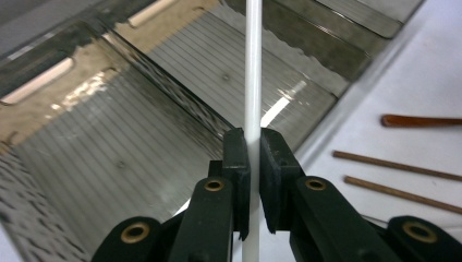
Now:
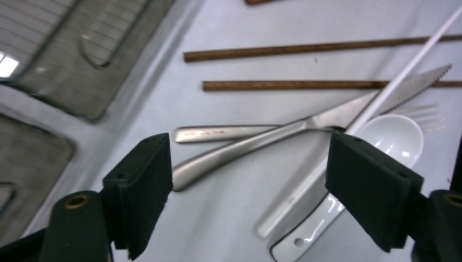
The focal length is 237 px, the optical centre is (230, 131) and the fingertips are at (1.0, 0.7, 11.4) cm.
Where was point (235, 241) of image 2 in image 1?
out of view
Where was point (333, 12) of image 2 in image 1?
[451, 149]
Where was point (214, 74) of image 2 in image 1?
[352, 172]
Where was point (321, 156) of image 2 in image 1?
out of view
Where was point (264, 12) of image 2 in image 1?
[394, 134]
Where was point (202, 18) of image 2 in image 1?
[347, 126]
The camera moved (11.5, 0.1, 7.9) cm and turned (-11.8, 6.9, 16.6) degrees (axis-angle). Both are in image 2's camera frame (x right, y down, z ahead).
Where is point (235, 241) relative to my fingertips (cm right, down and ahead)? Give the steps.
Same point in image 1: out of view, so can't triangulate
Estimated depth ≈ 16.4 cm
Right of the camera = (x − centre x) × depth ÷ focal length = (235 − 230) × 16.4 ÷ 237 = 0.3 cm
Down from the camera = (y − centre y) × depth ÷ focal length = (241 − 131) × 16.4 ÷ 237 = 7.6 cm
Offset = (right, down, depth) − fingertips = (0.3, 7.6, 16.4) − (1.0, 0.7, 11.4) = (-0.7, 6.9, 5.0) cm
Between the fingers? no
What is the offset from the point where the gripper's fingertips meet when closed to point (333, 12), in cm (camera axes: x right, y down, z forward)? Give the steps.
Same point in image 1: (451, 149)
Lens distortion: small
With the camera's turn undone = (451, 149) rotated by (11.8, -6.9, -16.6) degrees = (398, 45)
Disparity in x = 398 − 333 = 65 px
Pixels from centre = 398 − 230 = 168 px
Depth = (focal length × move right − pixels from centre × move ahead) ÷ disparity = (237 × 11.5 − 168 × 7.9) ÷ 65 = (2725.5 − 1327.2) ÷ 65 = 1398.3 ÷ 65 = 21.5 cm
Right of the camera = (x − centre x) × depth ÷ focal length = (333 − 230) × 21.5 ÷ 237 = 9.3 cm
Down from the camera = (y − centre y) × depth ÷ focal length = (12 − 131) × 21.5 ÷ 237 = -10.8 cm
Offset = (right, down, depth) − fingertips = (9.3, -10.8, 21.5) − (1.0, 0.7, 11.4) = (8.3, -11.5, 10.1) cm
Between the fingers? no
